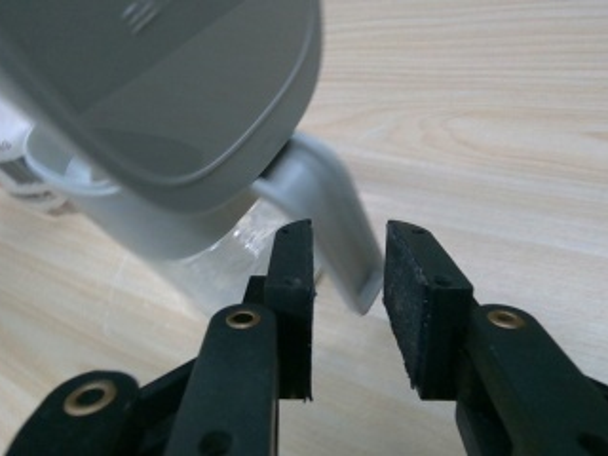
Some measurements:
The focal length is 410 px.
Query: Estimate the extra distance from the camera to pixel [493, 139] compared with pixel [411, 284]. I need it in cm.
Result: Roughly 13.2cm.
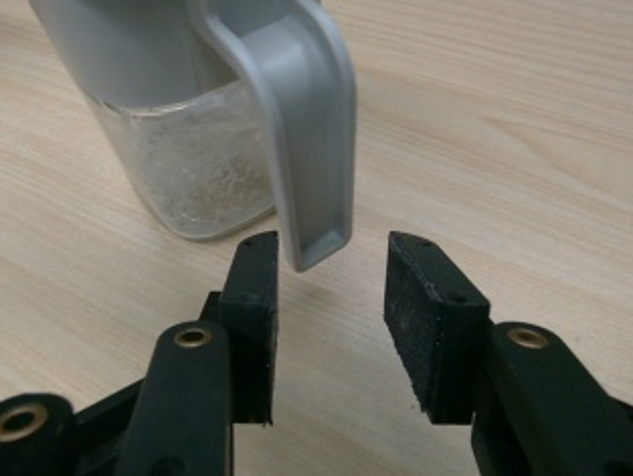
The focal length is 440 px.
Query: Estimate the extra distance from the camera to pixel [595, 82] compared with pixel [128, 197]. I need it in cm.
Result: Roughly 3.7cm.
